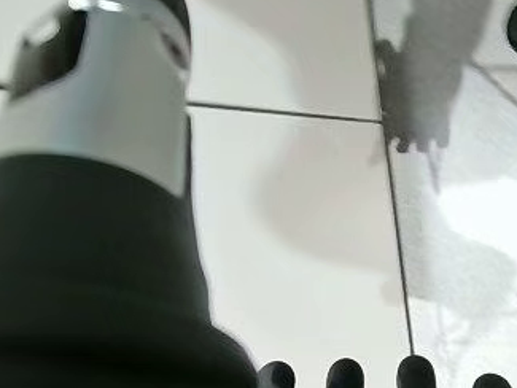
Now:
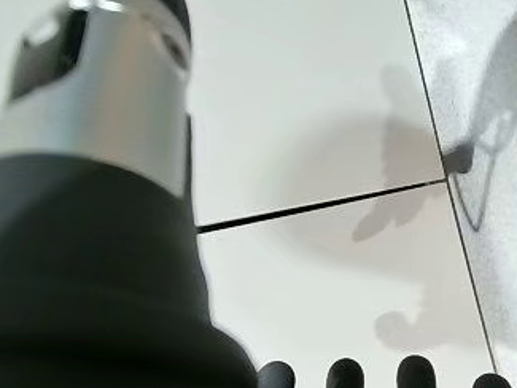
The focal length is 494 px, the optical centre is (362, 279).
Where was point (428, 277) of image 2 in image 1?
[349, 213]
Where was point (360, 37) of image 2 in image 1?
out of view
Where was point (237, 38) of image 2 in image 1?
out of view
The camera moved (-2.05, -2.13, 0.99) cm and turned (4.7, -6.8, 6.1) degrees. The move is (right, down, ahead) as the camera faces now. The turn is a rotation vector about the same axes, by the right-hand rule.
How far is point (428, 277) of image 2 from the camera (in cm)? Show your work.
In image 1: (349, 213)
Lens distortion: small
With the camera's turn undone = (349, 213) rotated by (-4.7, 6.8, -6.1) degrees = (403, 252)
Disparity in x = 403 − 428 = -25 px
Pixels from centre = 403 − 362 = 41 px
Depth = (focal length × move right − pixels from centre × move ahead) / disparity = (494 × (-2.05) − 41 × 0.99) / (-25) = (-1012.7 − 40.59) / (-25) = -1053.29 / (-25) = 42.1 cm
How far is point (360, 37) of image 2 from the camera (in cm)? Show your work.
In image 1: out of view, so can't triangulate
Depth ≈ 37.9 cm
